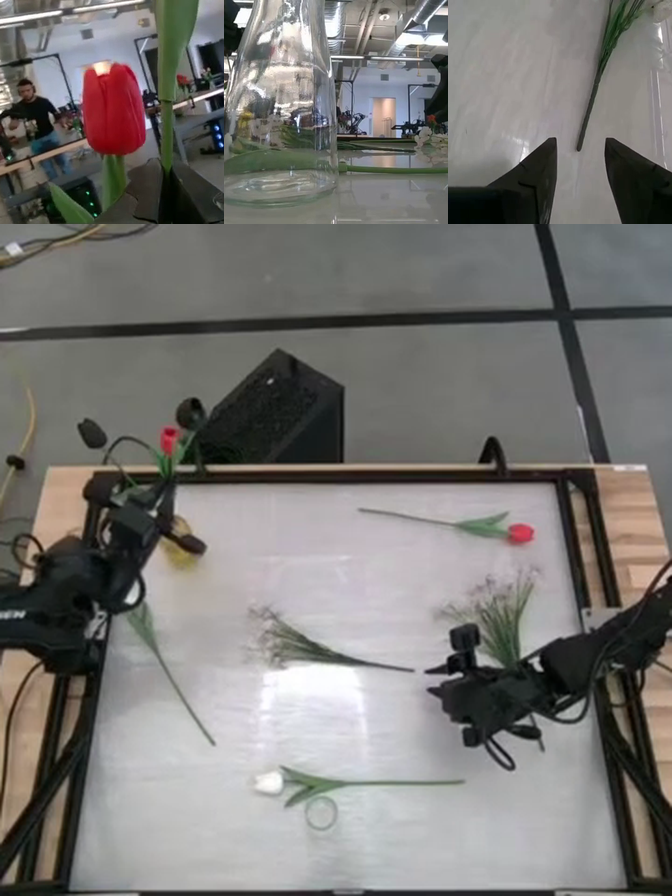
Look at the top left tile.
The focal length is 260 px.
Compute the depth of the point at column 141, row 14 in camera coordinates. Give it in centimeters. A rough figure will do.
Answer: roughly 468 cm
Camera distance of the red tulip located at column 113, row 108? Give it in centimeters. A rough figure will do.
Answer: roughly 13 cm
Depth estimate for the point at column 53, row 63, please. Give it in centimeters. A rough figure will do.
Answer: roughly 386 cm
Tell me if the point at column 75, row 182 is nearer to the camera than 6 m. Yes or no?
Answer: yes
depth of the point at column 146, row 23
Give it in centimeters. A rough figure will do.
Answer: roughly 469 cm
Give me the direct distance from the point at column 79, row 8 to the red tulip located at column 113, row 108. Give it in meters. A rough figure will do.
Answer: roughly 4.40 m
